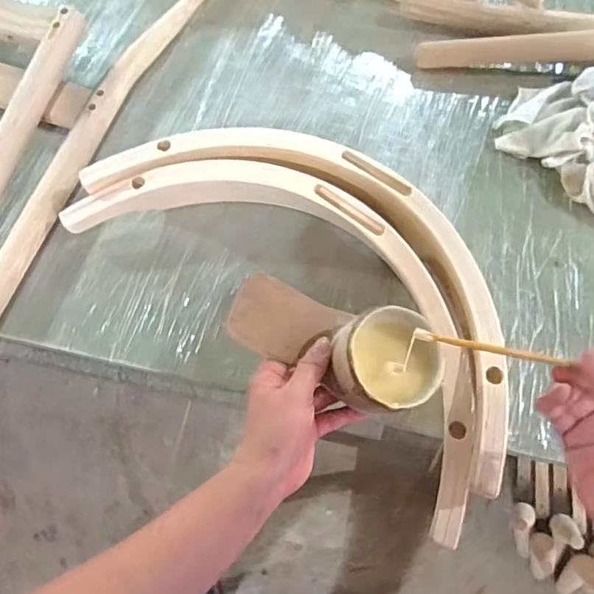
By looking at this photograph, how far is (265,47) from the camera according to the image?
759 millimetres

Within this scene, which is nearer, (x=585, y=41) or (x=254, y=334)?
(x=254, y=334)

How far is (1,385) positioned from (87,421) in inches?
9.58

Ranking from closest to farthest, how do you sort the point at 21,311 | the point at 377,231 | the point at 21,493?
the point at 377,231 < the point at 21,311 < the point at 21,493

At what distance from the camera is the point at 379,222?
0.537m

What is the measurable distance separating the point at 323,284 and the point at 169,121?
1.054 ft

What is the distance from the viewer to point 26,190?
67.8 cm

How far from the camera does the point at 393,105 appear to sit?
28.09 inches

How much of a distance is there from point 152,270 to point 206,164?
0.456 ft

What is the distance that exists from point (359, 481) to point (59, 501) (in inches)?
28.43

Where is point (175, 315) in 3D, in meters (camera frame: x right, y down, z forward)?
(-0.137, 0.021, 0.598)

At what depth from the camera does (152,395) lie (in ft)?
4.400

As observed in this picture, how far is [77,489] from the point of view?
127.0cm

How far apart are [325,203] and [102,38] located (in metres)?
0.477

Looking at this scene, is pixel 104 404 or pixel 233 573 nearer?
pixel 233 573

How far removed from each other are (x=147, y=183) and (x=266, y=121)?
20.0 cm

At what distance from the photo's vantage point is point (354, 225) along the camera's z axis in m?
0.545

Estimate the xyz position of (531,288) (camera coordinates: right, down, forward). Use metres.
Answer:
(0.266, -0.010, 0.602)

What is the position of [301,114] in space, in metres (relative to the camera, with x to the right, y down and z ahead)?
(0.006, -0.246, 0.716)

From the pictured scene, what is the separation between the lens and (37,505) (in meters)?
1.288

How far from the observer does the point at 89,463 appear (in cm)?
126.3

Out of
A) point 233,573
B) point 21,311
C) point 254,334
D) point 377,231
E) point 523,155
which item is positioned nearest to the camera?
point 254,334

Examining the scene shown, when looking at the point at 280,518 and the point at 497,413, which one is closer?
the point at 497,413
